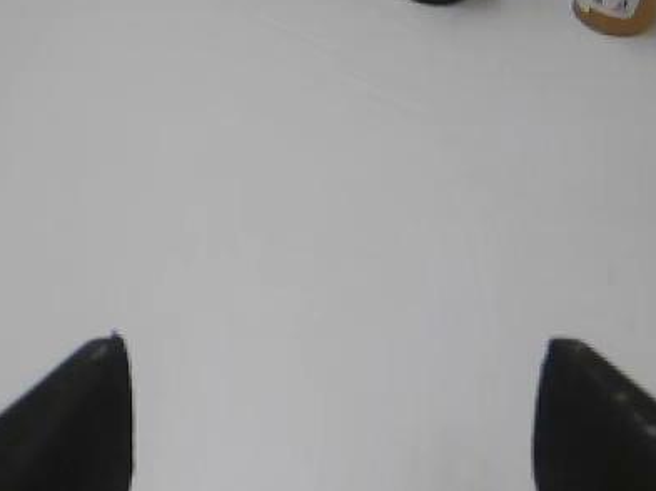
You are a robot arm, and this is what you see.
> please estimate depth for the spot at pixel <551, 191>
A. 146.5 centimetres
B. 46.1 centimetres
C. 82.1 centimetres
B. 46.1 centimetres
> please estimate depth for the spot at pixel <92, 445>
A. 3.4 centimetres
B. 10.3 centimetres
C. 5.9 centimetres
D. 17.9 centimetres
B. 10.3 centimetres
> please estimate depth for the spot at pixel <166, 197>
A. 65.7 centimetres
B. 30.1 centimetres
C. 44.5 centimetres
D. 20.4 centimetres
C. 44.5 centimetres
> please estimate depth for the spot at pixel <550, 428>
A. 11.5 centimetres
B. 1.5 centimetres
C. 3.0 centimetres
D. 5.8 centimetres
A. 11.5 centimetres
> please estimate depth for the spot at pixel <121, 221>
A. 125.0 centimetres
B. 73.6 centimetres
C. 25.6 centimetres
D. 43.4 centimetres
D. 43.4 centimetres
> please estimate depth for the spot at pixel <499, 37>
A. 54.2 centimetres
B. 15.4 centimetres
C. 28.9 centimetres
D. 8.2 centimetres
A. 54.2 centimetres
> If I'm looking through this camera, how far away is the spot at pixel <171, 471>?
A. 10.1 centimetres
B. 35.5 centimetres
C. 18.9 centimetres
B. 35.5 centimetres
